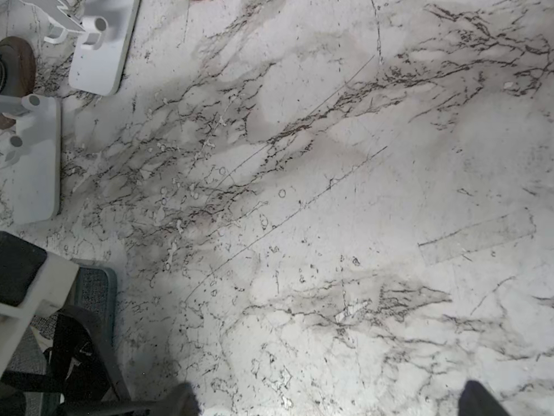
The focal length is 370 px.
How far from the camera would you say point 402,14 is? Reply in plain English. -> In this image, the depth of point 402,14 is roughly 212 mm.
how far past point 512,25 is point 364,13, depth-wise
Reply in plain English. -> The depth offset of point 364,13 relative to point 512,25 is 45 mm.
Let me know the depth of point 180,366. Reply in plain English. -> The camera sees point 180,366 at a depth of 287 mm.
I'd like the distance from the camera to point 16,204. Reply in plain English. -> Relative to the camera, point 16,204 sits at a depth of 403 mm.
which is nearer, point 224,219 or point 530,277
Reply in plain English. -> Of point 224,219 and point 530,277, the one in front from the camera's view is point 530,277.
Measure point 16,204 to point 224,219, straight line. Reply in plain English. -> As the crow flies, point 16,204 to point 224,219 is 251 mm.
